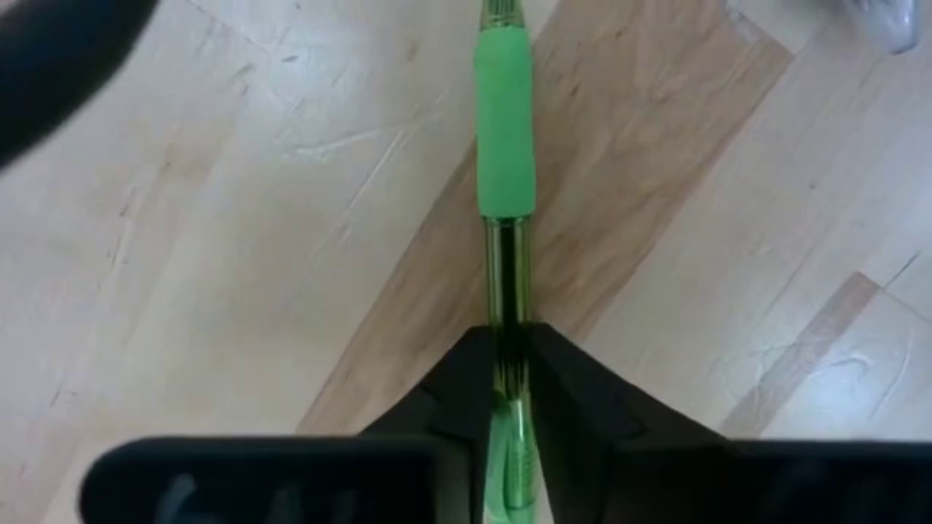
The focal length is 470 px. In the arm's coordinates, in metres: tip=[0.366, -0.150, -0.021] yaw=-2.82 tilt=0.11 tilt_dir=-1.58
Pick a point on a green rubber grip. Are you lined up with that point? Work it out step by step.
Green rubber grip: pixel (503, 50)
Going straight down, the gripper lands at: (513, 348)
Error right in the image: about -0.005 m
Error up in the image: about 0.061 m
Image right, in the arm's axes = (cos(yaw), sin(yaw)) = (cos(-2.82), sin(-2.82)) = (-0.949, -0.316)
Image up, in the arm's axes = (-sin(yaw), cos(yaw)) = (0.316, -0.949)
Move = error right * image right + error up * image up = -0.005 * (-0.949, -0.316) + 0.061 * (0.316, -0.949) = (0.024, -0.056) m
Target = tip + move = (0.366, -0.150) + (0.024, -0.056) = (0.390, -0.206) m
Distance to move = sqrt(0.024^2 + (-0.056)^2) = 0.061 m
Lined up (within 0.02 m)? 0.061 >= 0.02, so no
